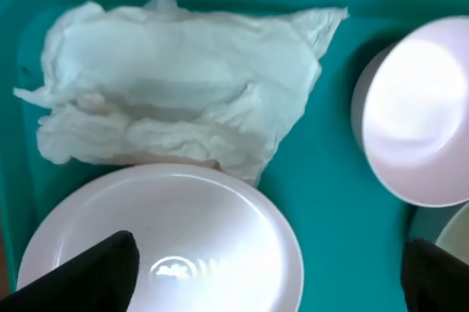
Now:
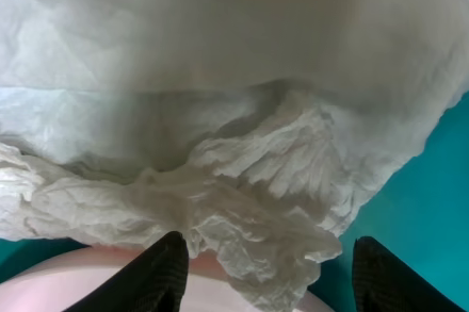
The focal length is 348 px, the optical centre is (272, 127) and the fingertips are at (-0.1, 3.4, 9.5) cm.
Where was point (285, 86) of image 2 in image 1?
[244, 83]
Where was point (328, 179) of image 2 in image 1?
[264, 128]
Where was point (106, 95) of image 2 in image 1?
[163, 82]
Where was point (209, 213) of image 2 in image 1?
[213, 135]
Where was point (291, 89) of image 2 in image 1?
[247, 84]
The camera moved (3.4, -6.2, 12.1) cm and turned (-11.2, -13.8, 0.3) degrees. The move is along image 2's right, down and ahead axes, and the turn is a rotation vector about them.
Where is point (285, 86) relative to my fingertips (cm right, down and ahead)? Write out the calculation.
In image 1: (244, 83)
Lens distortion: small
Without the rotation = (244, 83) rotated by (11.2, 13.8, -0.3) degrees = (329, 10)
Disparity in y = 10 − 86 = -76 px
Pixels from centre = 10 − 127 = -117 px
Depth = (focal length × move down − pixels from centre × move ahead) / disparity = (348 × (-6.2) − (-117) × 12.1) / (-76) = (-2157.6 − (-1415.7)) / (-76) = -741.9 / (-76) = 9.8 cm
Right of the camera = (x − centre x) × depth / focal length = (285 − 272) × 9.8 / 348 = 0.4 cm
Down from the camera = (y − centre y) × depth / focal length = (86 − 127) × 9.8 / 348 = -1.2 cm
From the fingertips = (right, down, depth) − fingertips = (0.4, -1.2, 9.8) − (-0.1, 3.4, 9.5) = (0.5, -4.6, 0.3) cm
If I closed now, would that point be between the fingertips? no
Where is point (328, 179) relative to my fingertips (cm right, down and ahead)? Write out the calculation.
In image 1: (264, 128)
Lens distortion: small
Without the rotation = (264, 128) rotated by (11.2, 13.8, -0.3) degrees = (350, 58)
Disparity in y = 58 − 179 = -121 px
Pixels from centre = 58 − 127 = -69 px
Depth = (focal length × move down − pixels from centre × move ahead) / disparity = (348 × (-6.2) − (-69) × 12.1) / (-121) = (-2157.6 − (-834.9)) / (-121) = -1322.7 / (-121) = 10.9 cm
Right of the camera = (x − centre x) × depth / focal length = (328 − 272) × 10.9 / 348 = 1.8 cm
Down from the camera = (y − centre y) × depth / focal length = (179 − 127) × 10.9 / 348 = 1.6 cm
From the fingertips = (right, down, depth) − fingertips = (1.8, 1.6, 10.9) − (-0.1, 3.4, 9.5) = (1.9, -1.8, 1.4) cm
If I closed now, would that point be between the fingertips? no
